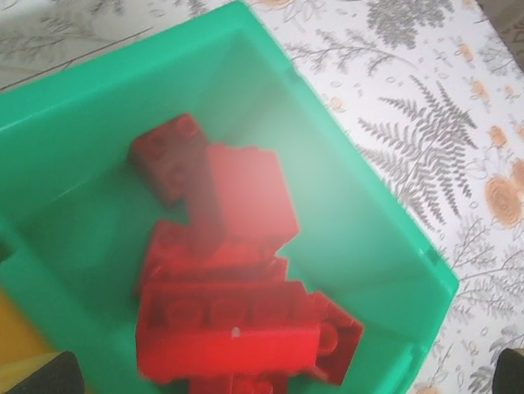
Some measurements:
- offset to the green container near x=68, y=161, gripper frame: 8 centimetres to the left, 2 centimetres up, 8 centimetres forward.
